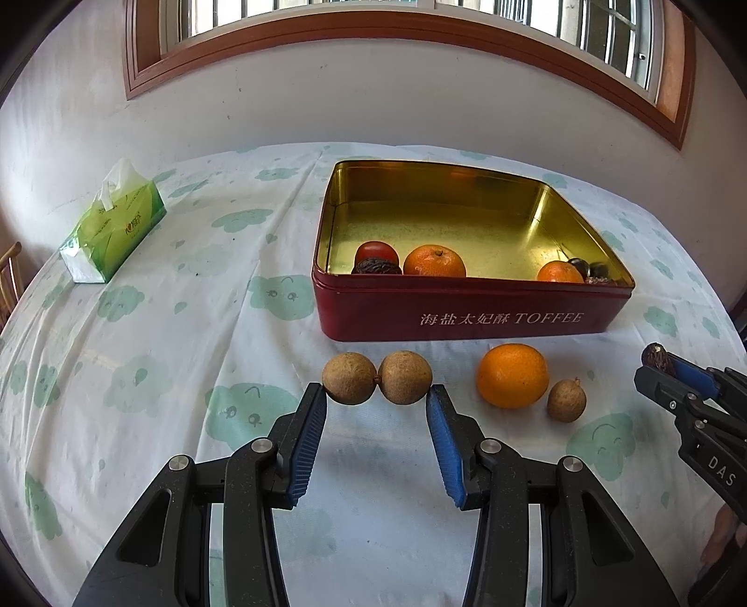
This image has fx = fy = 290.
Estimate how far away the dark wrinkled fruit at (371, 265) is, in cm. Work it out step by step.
Real span ≈ 2.5 cm
Endpoints: (357, 265), (398, 266)
Span in the image = √((398 - 357)² + (266 - 265)²) = 41 px
Depth = focal length · real span / span in the image = 290 · 2.5 / 41 = 17.7 cm
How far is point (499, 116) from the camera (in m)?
0.464
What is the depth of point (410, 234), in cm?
25.3
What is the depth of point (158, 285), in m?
0.203
